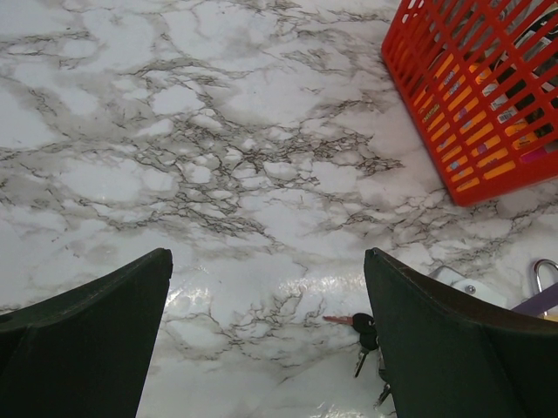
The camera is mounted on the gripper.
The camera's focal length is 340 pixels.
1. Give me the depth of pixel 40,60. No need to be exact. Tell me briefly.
The range from the camera to pixel 40,60 is 0.38 m.
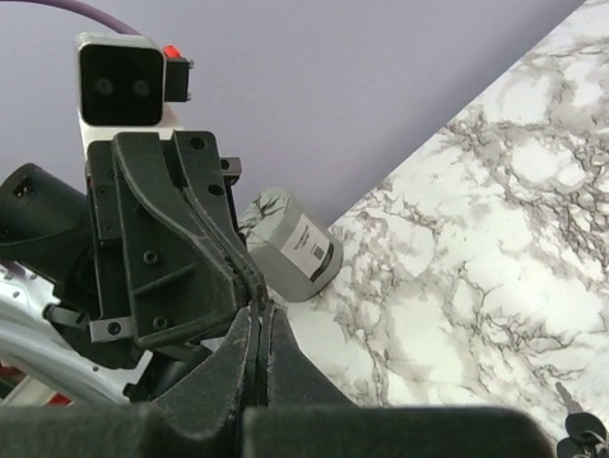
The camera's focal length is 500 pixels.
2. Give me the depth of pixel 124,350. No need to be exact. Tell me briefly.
The range from the camera to pixel 124,350 is 0.35 m.
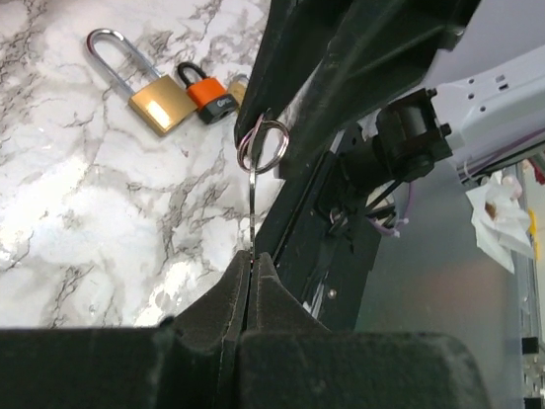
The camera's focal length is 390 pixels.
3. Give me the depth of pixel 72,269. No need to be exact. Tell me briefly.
The range from the camera to pixel 72,269 is 0.28 m.
